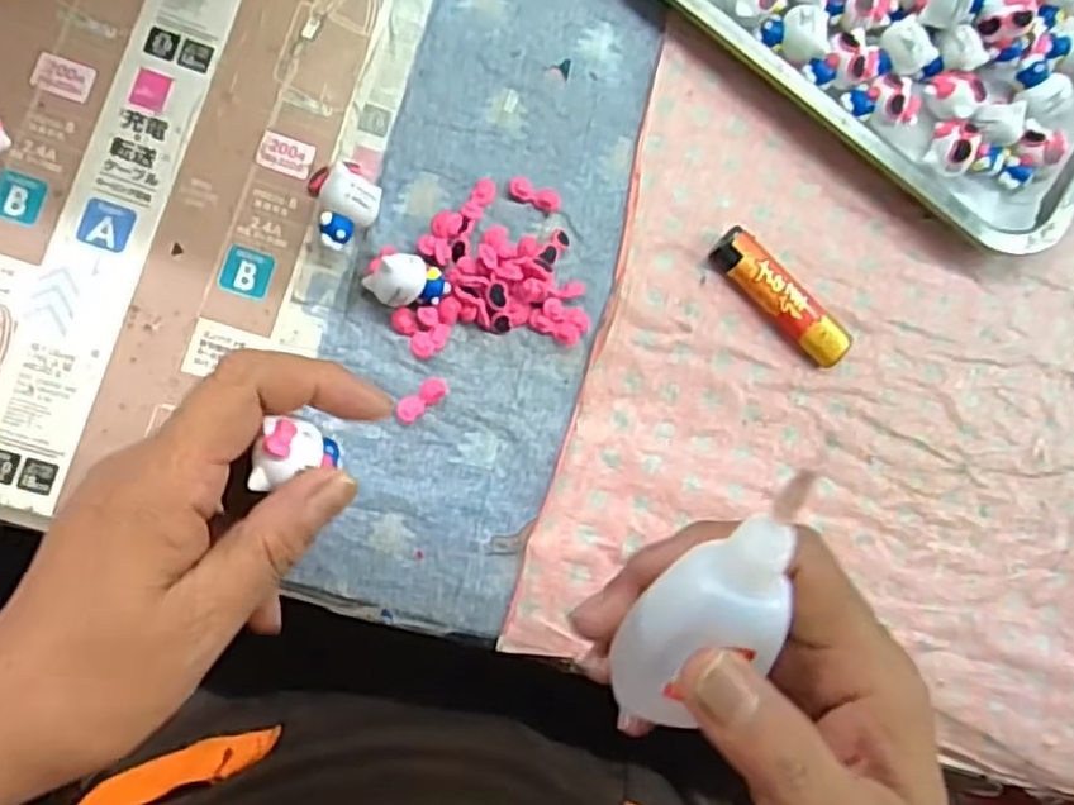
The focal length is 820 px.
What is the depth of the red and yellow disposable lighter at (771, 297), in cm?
39.5
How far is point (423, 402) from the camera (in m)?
0.354
